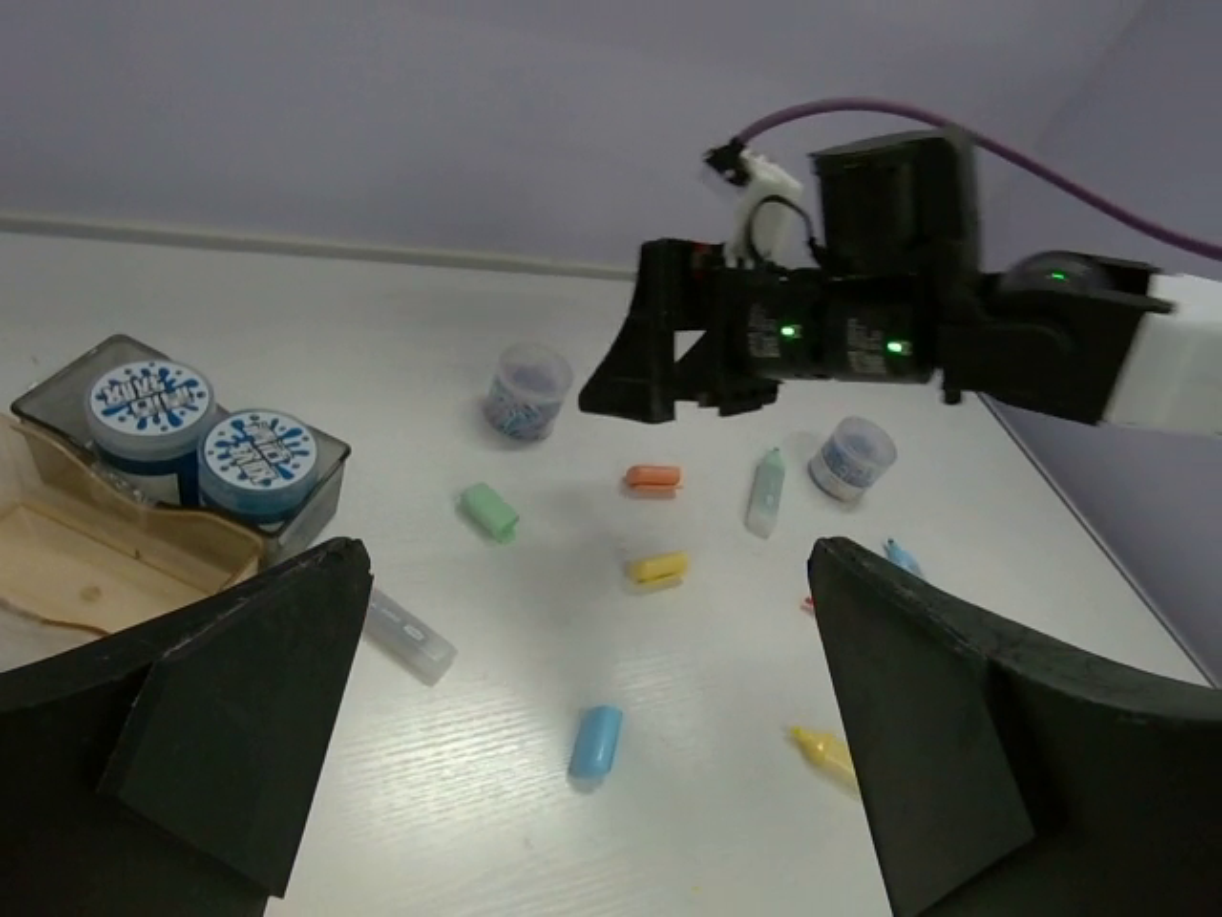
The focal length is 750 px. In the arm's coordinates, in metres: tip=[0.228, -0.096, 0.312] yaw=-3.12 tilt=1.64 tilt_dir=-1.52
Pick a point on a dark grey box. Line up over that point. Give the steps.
Dark grey box: at (321, 493)
Spot straight below the gripper: (399, 914)
Offset right in the picture ~ -0.090 m
Offset up in the picture ~ 0.201 m
Picture right, in the arm's axes = (cos(yaw), sin(yaw)) = (cos(-3.12), sin(-3.12)) = (-1.000, -0.022)
Picture up, in the arm's axes = (-sin(yaw), cos(yaw)) = (0.022, -1.000)
Move = offset right * picture right + offset up * picture up = -0.090 * (-1.000, -0.022) + 0.201 * (0.022, -1.000) = (0.094, -0.199) m
New position = tip + move = (0.228, -0.096) + (0.094, -0.199) = (0.322, -0.295) m
Length of the move = sqrt(0.094**2 + (-0.199)**2) = 0.220 m
Lined up before moving (within 0.02 m)? 0.220 >= 0.02, so no
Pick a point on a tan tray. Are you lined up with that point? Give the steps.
Tan tray: at (77, 556)
Spot straight below the gripper: (399, 914)
Offset right in the picture ~ -0.211 m
Offset up in the picture ~ 0.161 m
Picture right, in the arm's axes = (cos(yaw), sin(yaw)) = (cos(-3.12), sin(-3.12)) = (-1.000, -0.022)
Picture up, in the arm's axes = (-sin(yaw), cos(yaw)) = (0.022, -1.000)
Move = offset right * picture right + offset up * picture up = -0.211 * (-1.000, -0.022) + 0.161 * (0.022, -1.000) = (0.215, -0.156) m
New position = tip + move = (0.228, -0.096) + (0.215, -0.156) = (0.443, -0.252) m
Length of the move = sqrt(0.215**2 + (-0.156)**2) = 0.266 m
Lined up (within 0.02 m)? 0.266 >= 0.02, so no
